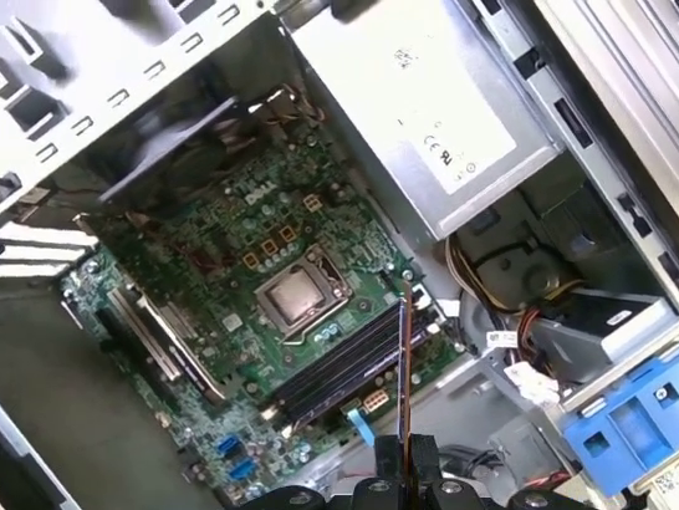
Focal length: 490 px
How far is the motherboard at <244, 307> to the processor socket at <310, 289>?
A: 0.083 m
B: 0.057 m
B: 0.057 m

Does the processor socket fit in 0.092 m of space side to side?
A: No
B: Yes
B: Yes

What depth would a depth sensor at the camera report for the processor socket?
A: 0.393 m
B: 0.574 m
A: 0.393 m

